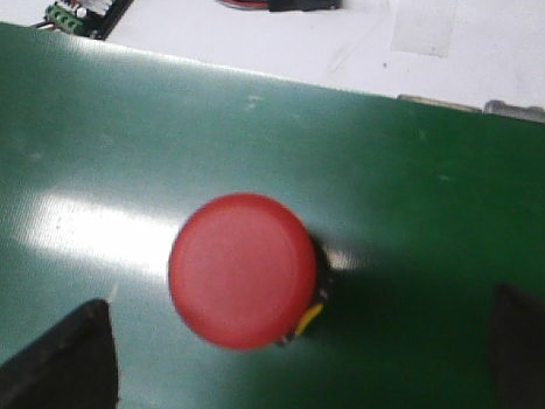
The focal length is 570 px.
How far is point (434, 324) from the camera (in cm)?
20.7
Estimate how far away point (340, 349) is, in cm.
20.7
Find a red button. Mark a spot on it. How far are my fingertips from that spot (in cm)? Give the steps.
Where the fingertips would meet: pixel (309, 338), depth ~ 11.7 cm
Red button: pixel (243, 263), depth ~ 13.0 cm
Ahead = object depth - fingertip depth = 13.0 - 11.7 = 1.3 cm
Right of the fingertips ~ -1.5 cm
Down from the fingertips ~ -1.3 cm
Straight-line distance = sqrt(ahead**2 + right**2 + down**2) = sqrt(1.3**2 + (-1.5)**2 + (-1.3)**2) = 2.4 cm
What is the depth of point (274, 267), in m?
0.13
